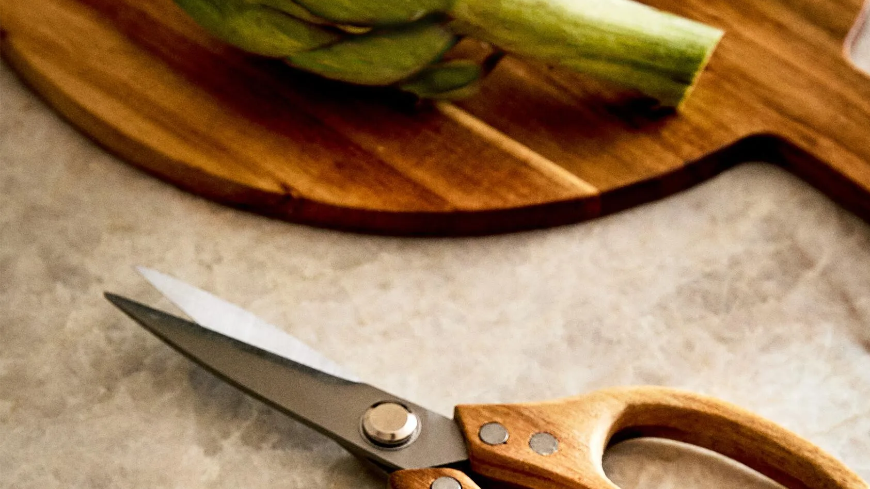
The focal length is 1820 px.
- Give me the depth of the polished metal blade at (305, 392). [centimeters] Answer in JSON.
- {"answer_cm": 43.3}
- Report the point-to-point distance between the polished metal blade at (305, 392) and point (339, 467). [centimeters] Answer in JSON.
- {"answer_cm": 2.3}
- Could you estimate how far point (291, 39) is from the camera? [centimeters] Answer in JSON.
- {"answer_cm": 47.2}
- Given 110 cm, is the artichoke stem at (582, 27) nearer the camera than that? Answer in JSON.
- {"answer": true}
